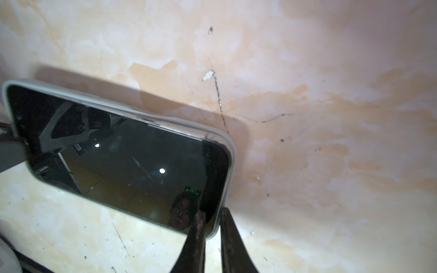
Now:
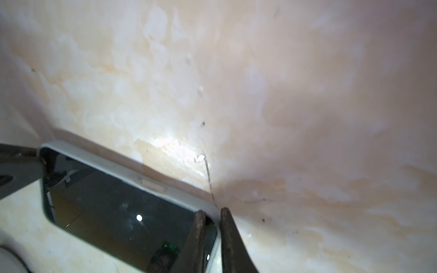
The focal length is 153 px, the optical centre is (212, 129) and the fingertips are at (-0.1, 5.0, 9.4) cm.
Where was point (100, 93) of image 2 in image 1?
[84, 9]
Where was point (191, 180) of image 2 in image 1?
[198, 105]
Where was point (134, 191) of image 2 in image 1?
[123, 124]
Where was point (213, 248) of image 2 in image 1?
[225, 181]
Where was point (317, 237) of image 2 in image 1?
[342, 150]
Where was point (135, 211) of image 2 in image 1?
[130, 151]
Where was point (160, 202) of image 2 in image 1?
[156, 133]
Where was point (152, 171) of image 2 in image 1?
[152, 100]
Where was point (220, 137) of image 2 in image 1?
[231, 43]
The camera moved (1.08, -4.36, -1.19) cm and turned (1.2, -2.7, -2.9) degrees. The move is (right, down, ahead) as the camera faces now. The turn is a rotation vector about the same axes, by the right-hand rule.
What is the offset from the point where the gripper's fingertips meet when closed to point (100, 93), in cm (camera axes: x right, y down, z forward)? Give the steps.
In image 1: (84, 9)
Lens distortion: small
With the camera's turn undone = (84, 9) rotated by (-1.2, 2.7, 2.9) degrees = (103, 12)
Disparity in y = 12 − 93 = -81 px
Pixels from centre = 12 − 129 = -117 px
Depth = (focal length × move down − pixels from centre × move ahead) ÷ disparity = (153 × (-4.36) − (-117) × (-1.19)) ÷ (-81) = (-667.08 − 139.23) ÷ (-81) = -806.31 ÷ (-81) = 10.0 cm
Right of the camera = (x − centre x) × depth ÷ focal length = (100 − 212) × 10.0 ÷ 153 = -7.3 cm
Down from the camera = (y − centre y) × depth ÷ focal length = (93 − 129) × 10.0 ÷ 153 = -2.4 cm
Offset = (right, down, depth) − fingertips = (-7.3, -2.4, 10.0) − (-0.1, 5.0, 9.4) = (-7.2, -7.4, 0.6) cm
Between the fingers? no
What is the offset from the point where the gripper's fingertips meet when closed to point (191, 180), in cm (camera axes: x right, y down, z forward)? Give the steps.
In image 1: (198, 105)
Lens distortion: small
With the camera's turn undone = (198, 105) rotated by (-1.2, 2.7, 2.9) degrees = (206, 108)
Disparity in y = 108 − 180 = -72 px
Pixels from centre = 108 − 129 = -21 px
Depth = (focal length × move down − pixels from centre × move ahead) ÷ disparity = (153 × (-4.36) − (-21) × (-1.19)) ÷ (-72) = (-667.08 − 24.99) ÷ (-72) = -692.07 ÷ (-72) = 9.6 cm
Right of the camera ≈ -1.3 cm
Down from the camera ≈ 3.0 cm
Offset = (right, down, depth) − fingertips = (-1.3, 3.0, 9.6) − (-0.1, 5.0, 9.4) = (-1.2, -2.0, 0.2) cm
Between the fingers? maybe
